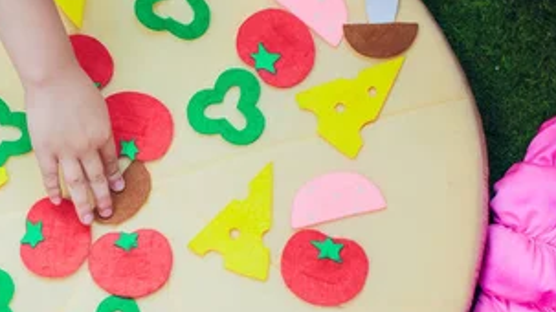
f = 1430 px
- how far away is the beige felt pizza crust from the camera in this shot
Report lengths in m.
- 1.47 m
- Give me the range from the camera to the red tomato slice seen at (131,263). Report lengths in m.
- 1.46 m
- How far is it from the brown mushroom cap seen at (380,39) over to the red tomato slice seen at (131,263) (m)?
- 0.35 m
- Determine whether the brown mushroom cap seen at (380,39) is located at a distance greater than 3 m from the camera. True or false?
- False
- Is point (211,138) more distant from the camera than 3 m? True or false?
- False
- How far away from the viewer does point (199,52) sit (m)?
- 1.51 m
